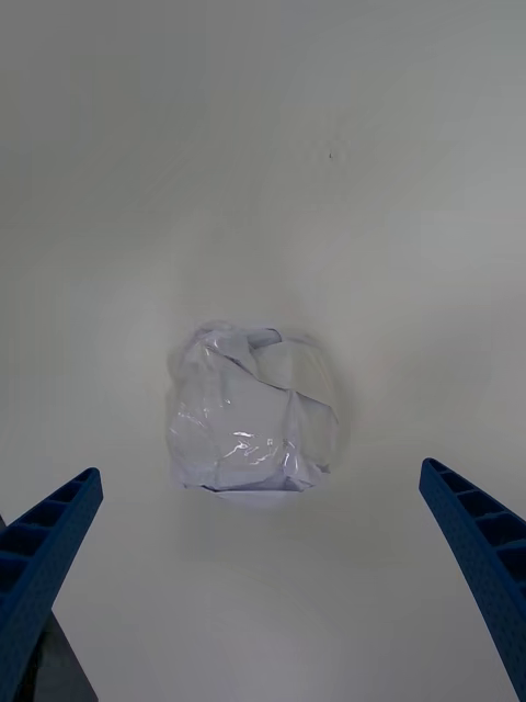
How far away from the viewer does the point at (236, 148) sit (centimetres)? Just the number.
21.6

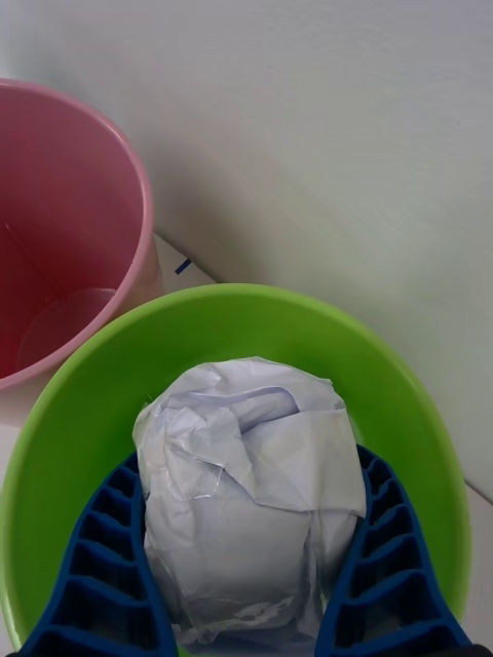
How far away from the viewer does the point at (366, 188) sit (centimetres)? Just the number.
21.7

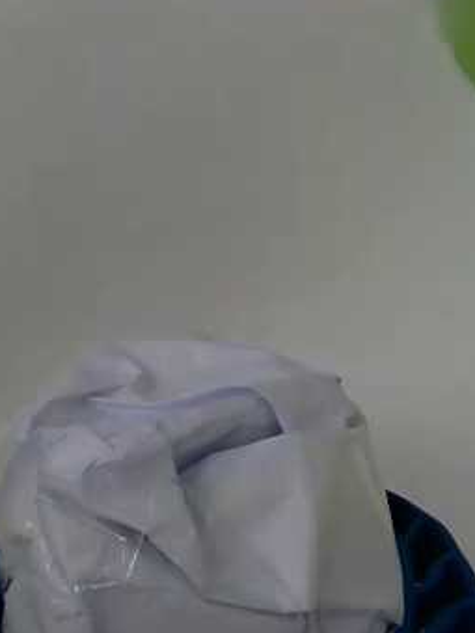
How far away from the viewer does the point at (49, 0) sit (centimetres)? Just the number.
31.7

